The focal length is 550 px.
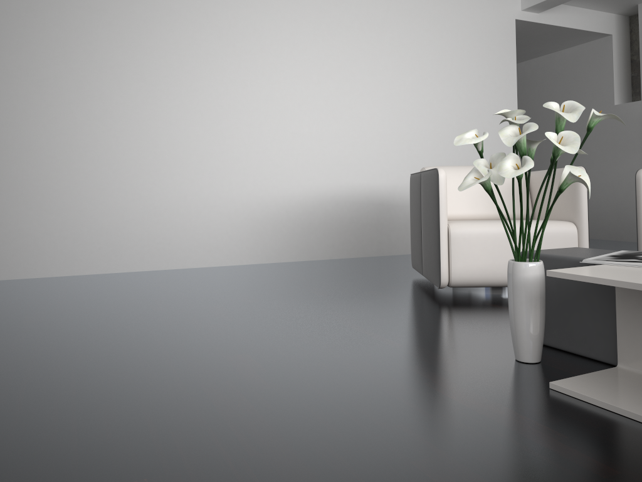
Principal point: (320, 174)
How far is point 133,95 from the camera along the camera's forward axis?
13.0 ft

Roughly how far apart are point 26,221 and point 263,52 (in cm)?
210

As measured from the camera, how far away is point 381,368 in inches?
65.6

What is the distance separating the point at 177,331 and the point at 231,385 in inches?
27.3

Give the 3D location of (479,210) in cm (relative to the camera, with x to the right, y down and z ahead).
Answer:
(95, 22, 332)

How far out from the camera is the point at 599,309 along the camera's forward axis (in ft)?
5.59

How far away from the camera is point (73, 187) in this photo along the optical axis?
378cm

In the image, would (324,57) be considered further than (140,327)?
Yes

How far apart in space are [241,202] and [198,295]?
4.59 feet

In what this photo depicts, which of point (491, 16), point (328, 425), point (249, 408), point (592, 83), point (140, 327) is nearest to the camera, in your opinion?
point (328, 425)

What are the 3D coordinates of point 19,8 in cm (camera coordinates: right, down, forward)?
(-201, -111, 369)

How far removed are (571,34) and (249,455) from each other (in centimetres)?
612

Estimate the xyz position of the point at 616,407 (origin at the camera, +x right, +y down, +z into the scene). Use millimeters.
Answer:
(700, 550, 1308)

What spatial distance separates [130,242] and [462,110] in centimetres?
316

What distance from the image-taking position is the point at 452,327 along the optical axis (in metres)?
2.17

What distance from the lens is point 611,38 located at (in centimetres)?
610

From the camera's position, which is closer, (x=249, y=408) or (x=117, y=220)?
(x=249, y=408)

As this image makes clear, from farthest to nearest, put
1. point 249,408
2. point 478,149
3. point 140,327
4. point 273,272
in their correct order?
point 273,272 > point 140,327 > point 478,149 > point 249,408

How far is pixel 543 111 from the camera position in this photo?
697 centimetres

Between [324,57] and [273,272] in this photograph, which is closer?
[273,272]

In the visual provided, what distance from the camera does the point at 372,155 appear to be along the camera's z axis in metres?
4.76

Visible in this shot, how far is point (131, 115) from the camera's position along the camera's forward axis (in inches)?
156

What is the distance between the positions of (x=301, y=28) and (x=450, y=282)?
8.55ft
